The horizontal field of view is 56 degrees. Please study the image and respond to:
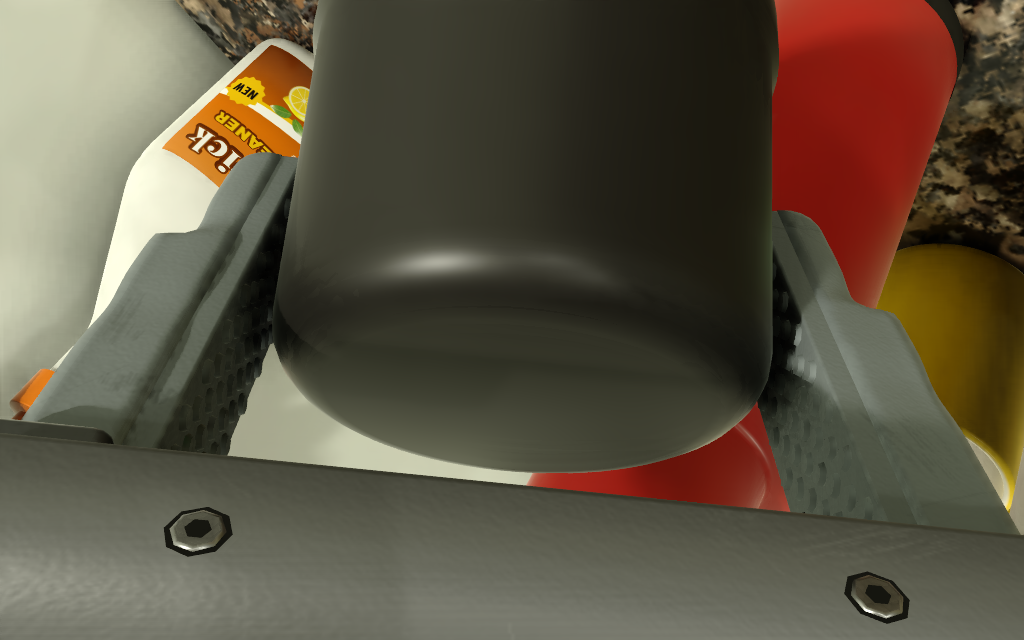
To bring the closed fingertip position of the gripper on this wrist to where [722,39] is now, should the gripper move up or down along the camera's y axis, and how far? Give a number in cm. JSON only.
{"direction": "up", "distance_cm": 2.3}

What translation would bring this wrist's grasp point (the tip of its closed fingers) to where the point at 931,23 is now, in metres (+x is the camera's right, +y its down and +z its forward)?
(0.137, -0.084, 0.157)

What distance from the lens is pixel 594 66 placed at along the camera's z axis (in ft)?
0.381

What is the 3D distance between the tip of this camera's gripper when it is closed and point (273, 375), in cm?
39.4

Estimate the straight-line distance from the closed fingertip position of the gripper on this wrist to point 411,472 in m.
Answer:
0.434

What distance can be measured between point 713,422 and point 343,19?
0.076 m

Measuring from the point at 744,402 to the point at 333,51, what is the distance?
7.4 centimetres

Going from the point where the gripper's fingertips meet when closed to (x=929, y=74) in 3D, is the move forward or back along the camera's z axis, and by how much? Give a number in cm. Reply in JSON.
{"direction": "forward", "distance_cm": 14.8}

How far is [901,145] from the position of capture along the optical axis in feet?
0.953

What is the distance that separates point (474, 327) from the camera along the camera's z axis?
112 mm

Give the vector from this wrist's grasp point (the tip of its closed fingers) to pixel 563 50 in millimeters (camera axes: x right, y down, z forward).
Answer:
(4, -18, -47)

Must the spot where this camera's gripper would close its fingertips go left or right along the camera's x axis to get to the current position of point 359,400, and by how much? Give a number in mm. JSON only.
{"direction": "left", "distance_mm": 23}

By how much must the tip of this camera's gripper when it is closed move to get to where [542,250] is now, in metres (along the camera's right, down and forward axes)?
(0.001, 0.007, -0.058)

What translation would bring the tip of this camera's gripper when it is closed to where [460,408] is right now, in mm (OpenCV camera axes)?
(-9, 27, -29)

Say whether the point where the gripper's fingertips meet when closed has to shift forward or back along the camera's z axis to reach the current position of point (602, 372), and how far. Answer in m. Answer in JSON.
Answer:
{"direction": "back", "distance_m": 0.043}

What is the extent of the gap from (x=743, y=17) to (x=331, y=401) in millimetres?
79

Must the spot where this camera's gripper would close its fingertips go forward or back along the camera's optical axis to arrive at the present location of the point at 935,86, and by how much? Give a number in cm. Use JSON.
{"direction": "forward", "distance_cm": 15.1}

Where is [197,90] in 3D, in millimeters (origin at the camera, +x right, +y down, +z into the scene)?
(-172, -126, 531)

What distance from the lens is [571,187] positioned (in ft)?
0.356

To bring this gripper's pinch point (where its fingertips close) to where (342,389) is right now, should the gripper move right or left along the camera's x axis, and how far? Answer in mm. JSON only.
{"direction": "left", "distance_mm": 25}
